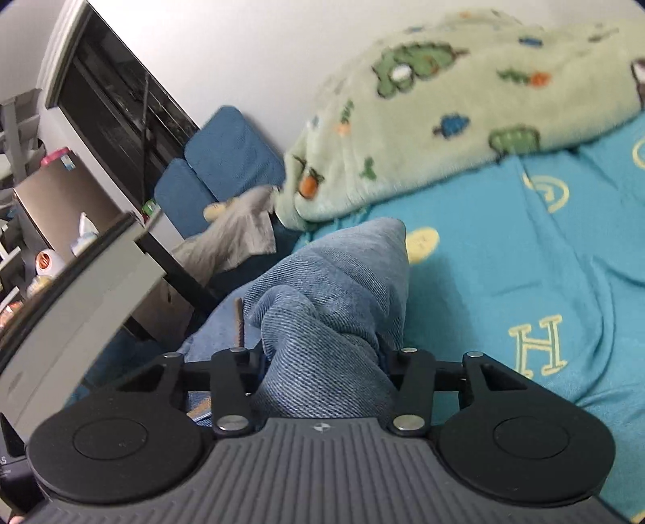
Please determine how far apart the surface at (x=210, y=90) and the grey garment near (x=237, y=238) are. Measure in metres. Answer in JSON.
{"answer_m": 0.692}
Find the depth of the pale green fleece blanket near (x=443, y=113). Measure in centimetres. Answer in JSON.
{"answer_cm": 37.7}
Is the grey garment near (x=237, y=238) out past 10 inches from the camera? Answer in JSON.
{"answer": true}
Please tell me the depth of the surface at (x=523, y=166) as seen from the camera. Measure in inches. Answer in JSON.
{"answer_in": 11.2}
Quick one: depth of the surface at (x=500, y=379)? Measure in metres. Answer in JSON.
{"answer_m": 0.073}
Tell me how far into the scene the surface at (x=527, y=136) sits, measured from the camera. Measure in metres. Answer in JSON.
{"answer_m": 0.282}
